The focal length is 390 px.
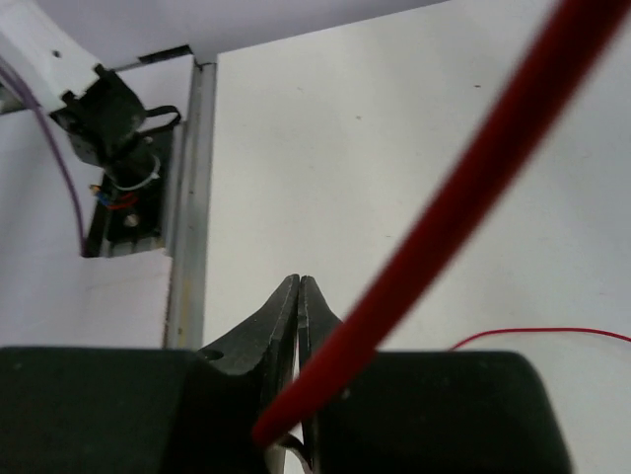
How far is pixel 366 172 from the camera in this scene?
0.47 meters

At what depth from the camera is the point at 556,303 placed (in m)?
0.34

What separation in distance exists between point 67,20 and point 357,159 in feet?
1.83

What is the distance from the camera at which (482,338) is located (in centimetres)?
34.0

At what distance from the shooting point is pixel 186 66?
0.67 m

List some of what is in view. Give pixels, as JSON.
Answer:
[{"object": "cable", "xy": [444, 217]}]

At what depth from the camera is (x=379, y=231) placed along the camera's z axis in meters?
0.42

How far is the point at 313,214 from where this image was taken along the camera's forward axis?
0.45 m

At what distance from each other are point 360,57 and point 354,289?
1.319ft

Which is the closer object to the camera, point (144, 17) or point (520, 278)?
point (520, 278)

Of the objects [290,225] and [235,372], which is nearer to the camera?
[235,372]

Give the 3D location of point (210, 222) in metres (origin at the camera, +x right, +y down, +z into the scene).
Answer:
(-0.127, -0.024, 0.467)

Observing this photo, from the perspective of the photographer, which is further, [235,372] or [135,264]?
[135,264]

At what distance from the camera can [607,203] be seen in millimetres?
390

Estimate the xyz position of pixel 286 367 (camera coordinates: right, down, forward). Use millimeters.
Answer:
(-5, 21, 65)

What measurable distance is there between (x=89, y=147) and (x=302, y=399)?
469mm

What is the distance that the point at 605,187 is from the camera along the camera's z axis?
1.315 feet

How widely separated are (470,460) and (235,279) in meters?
0.40
